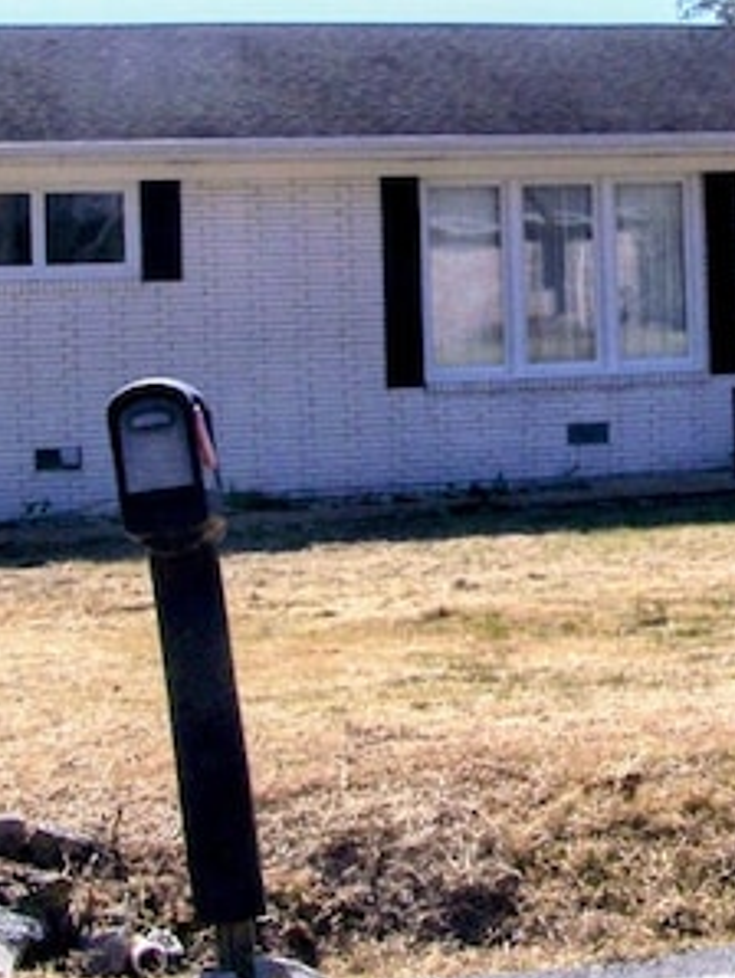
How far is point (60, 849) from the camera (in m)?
6.40
